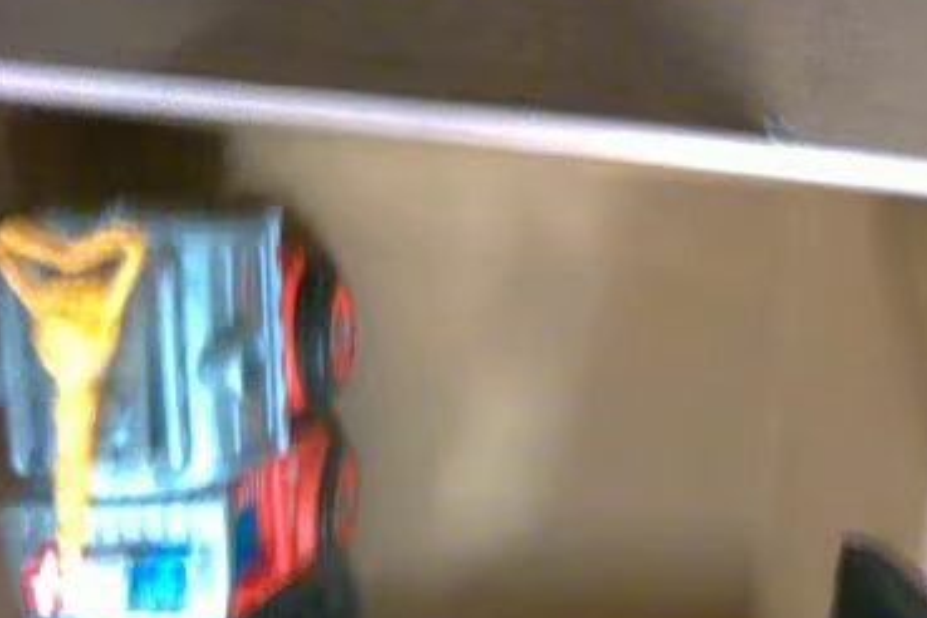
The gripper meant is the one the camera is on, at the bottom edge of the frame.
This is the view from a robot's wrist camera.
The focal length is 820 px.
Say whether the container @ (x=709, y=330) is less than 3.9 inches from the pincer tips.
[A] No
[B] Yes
[A] No
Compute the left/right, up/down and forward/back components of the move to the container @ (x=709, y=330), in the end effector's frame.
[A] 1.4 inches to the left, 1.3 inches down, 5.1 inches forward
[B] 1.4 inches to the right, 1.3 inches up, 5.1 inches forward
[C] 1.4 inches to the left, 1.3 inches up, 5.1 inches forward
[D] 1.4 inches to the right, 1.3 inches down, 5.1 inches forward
[D] 1.4 inches to the right, 1.3 inches down, 5.1 inches forward
